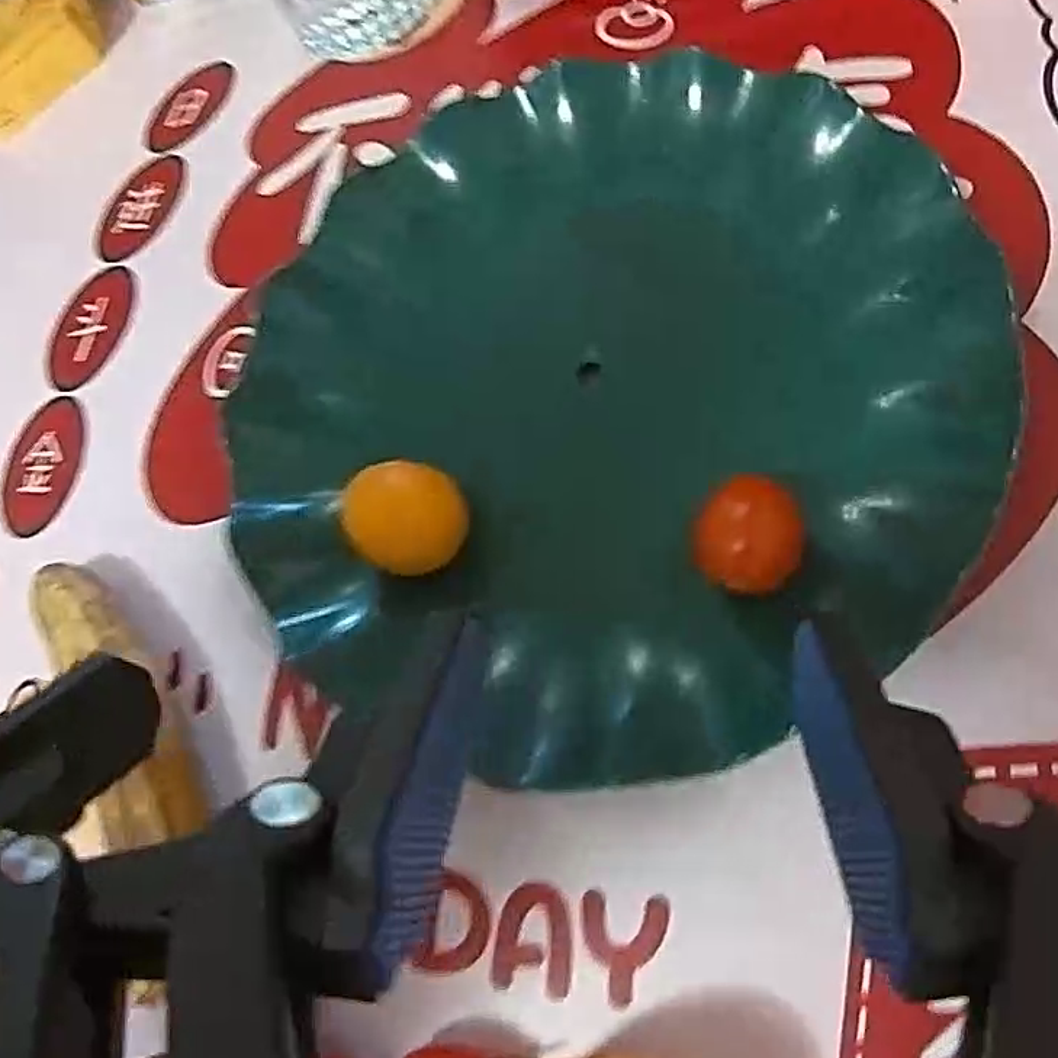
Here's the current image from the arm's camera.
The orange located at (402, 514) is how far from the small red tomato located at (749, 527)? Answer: Around 9.3 centimetres, point to point.
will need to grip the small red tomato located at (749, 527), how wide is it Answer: Maybe 2.8 centimetres.
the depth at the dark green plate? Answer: I'd say 28.0 centimetres.
